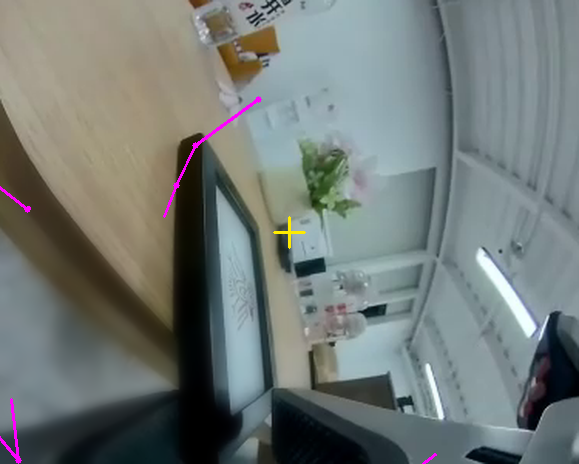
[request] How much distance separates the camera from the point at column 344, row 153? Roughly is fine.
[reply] approx. 0.4 meters
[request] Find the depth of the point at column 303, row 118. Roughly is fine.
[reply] approx. 2.5 meters
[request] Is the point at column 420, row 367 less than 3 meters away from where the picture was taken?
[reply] nope
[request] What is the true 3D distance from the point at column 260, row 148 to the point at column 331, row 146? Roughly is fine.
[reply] approx. 2.7 meters
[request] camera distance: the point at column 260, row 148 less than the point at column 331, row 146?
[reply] nope
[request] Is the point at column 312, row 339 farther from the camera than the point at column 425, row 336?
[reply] nope
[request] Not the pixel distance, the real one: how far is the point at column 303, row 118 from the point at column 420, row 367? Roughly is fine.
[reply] approx. 5.6 meters
